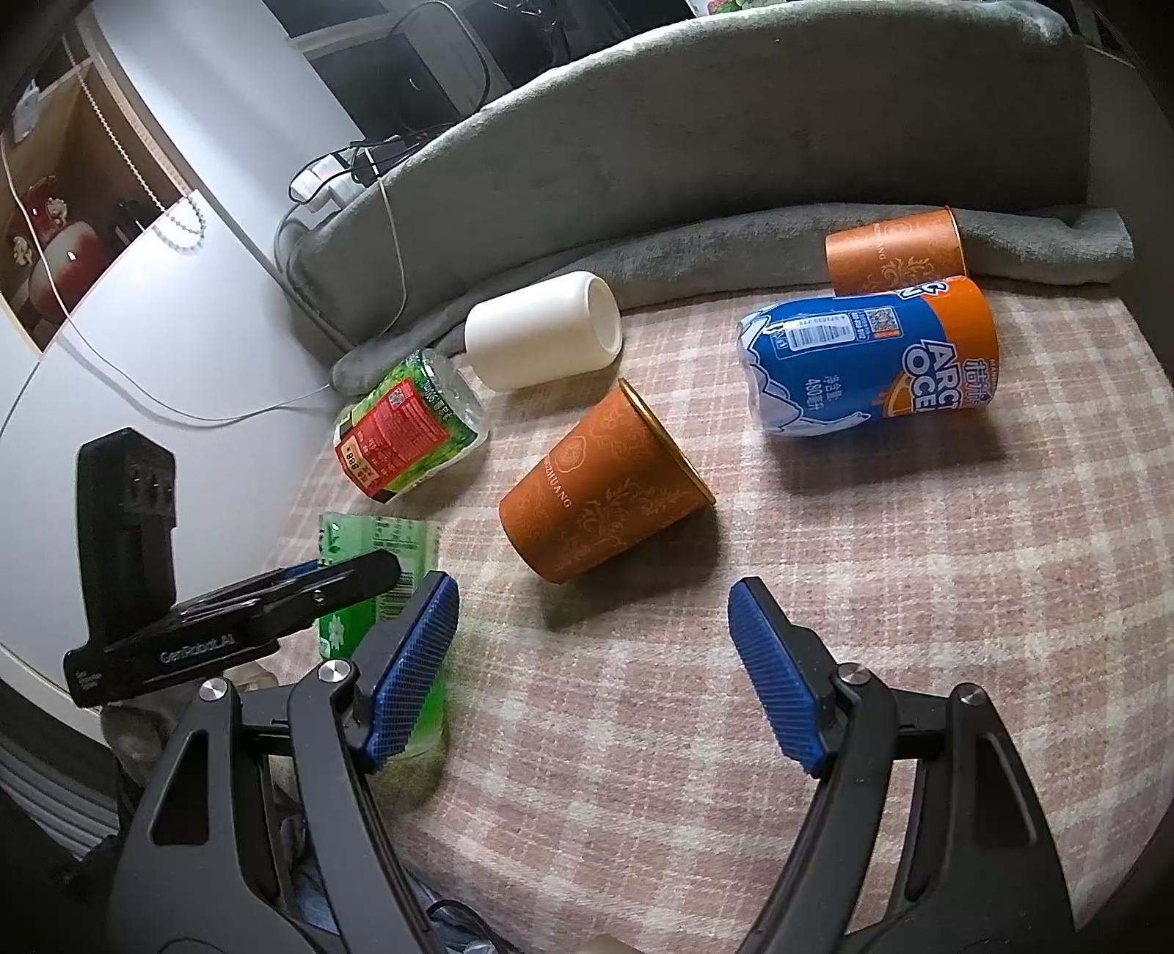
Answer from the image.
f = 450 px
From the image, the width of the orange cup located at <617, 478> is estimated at 6 cm.
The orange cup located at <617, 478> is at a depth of 18 cm.
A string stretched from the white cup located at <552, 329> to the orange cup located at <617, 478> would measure 14 cm.
